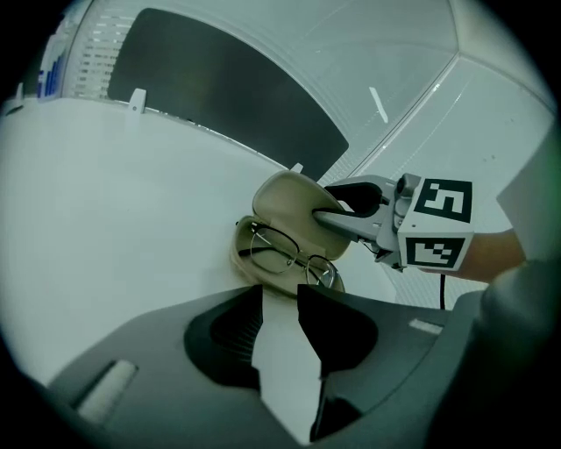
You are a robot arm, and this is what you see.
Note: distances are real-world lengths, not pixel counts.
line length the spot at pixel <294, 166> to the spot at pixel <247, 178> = 28.3 centimeters
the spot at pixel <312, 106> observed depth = 33.4 centimeters
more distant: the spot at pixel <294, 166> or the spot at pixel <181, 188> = The spot at pixel <294, 166>
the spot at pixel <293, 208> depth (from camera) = 15.5 centimeters
